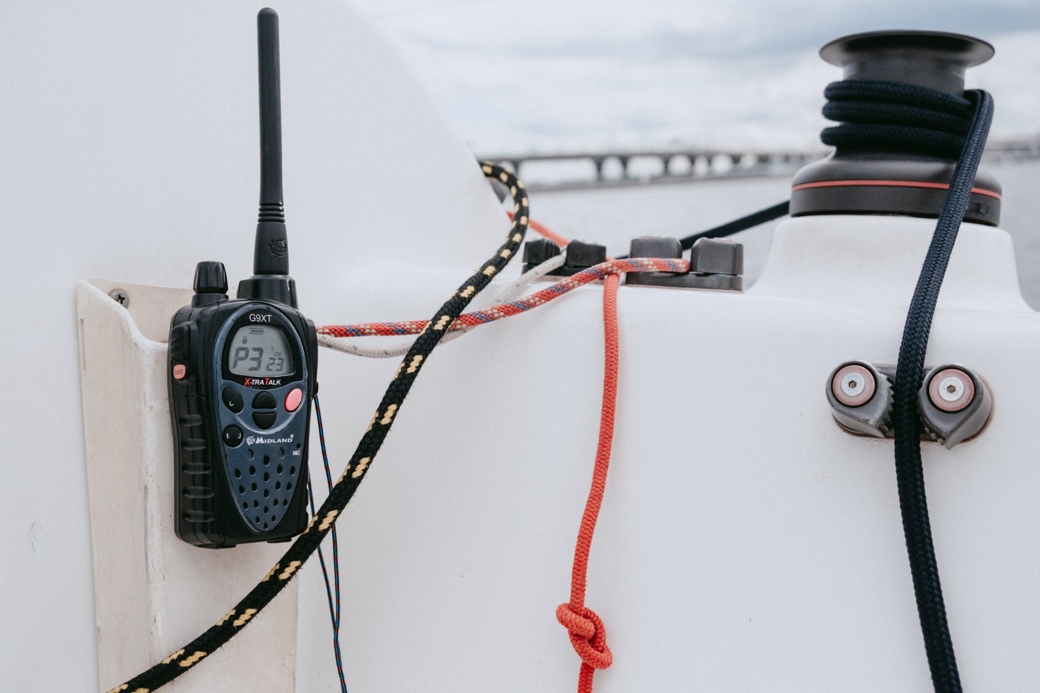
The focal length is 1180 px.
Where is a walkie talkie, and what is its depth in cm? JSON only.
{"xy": [248, 370], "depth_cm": 53.1}
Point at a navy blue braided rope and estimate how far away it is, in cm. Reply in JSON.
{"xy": [897, 117], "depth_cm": 63.9}
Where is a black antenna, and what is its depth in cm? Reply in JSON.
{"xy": [269, 178], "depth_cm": 57.4}
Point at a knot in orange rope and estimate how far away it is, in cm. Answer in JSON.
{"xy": [586, 635], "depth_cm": 56.7}
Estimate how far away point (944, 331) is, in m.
0.54
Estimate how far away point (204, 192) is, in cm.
63.3
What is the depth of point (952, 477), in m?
0.53
